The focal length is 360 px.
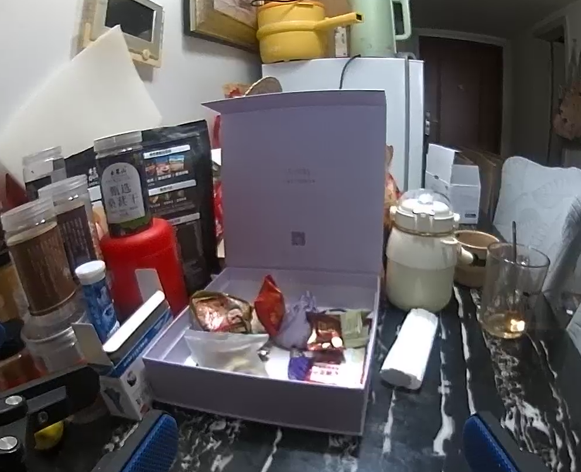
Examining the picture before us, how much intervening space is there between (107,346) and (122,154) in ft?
0.664

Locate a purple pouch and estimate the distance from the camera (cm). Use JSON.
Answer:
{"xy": [296, 322], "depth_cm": 40.8}

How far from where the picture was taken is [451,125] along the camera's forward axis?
134.57 inches

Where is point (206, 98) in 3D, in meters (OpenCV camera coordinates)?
(-0.233, -0.388, 0.934)

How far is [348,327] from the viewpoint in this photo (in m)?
0.397

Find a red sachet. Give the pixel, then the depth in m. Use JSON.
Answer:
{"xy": [270, 304], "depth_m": 0.408}

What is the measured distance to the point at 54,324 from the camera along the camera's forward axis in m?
0.285

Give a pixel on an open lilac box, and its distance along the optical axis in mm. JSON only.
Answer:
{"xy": [264, 398], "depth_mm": 290}

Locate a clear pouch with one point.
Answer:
(226, 351)

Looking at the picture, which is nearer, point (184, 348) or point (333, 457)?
point (333, 457)

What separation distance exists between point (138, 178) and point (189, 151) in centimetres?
13.1

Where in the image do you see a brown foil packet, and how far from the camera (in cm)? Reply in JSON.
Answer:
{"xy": [217, 313], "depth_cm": 39.4}

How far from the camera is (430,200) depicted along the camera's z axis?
43.4cm

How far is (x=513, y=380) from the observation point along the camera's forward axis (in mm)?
316

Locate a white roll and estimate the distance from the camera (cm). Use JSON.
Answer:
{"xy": [410, 348], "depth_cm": 36.2}

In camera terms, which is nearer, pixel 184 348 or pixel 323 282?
pixel 184 348

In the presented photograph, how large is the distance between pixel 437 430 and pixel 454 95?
3.811 metres

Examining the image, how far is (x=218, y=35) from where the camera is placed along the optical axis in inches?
34.79

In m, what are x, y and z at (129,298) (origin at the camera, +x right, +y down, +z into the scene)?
(-0.189, 0.066, 0.387)

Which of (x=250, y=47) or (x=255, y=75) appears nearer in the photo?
(x=250, y=47)

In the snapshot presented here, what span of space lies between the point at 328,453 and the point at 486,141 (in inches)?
153.09

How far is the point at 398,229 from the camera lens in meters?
0.447

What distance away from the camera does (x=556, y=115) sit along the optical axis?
175.6 cm
